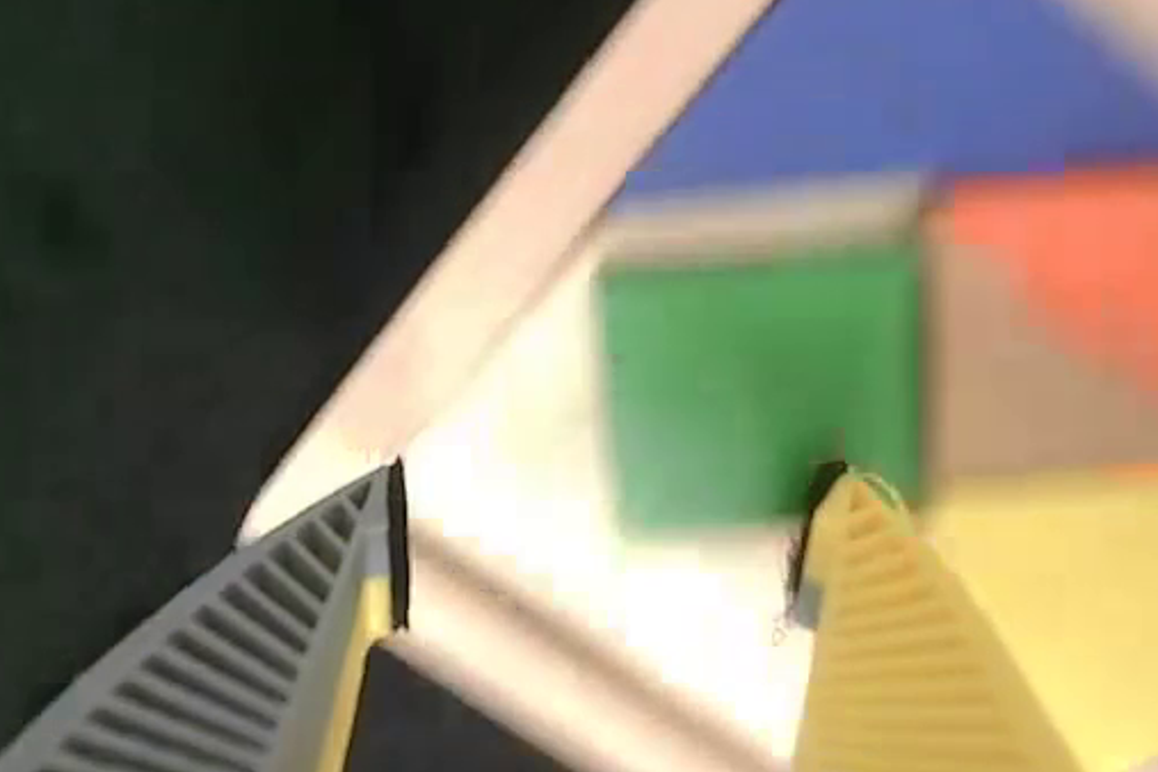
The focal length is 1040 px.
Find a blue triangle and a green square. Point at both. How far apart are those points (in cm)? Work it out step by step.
Blue triangle: at (907, 55), depth ≈ 11.0 cm
Green square: at (761, 371), depth ≈ 12.3 cm
Difference across the image ≈ 3.6 cm
Depth difference = 12.3 - 11.0 = 1.3 cm
Distance = √(difference across the image² + depth difference²) = √(3.6² + 1.3²) = 3.8 cm
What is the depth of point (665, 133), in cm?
11.5
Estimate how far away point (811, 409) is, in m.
0.124
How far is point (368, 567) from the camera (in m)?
0.113
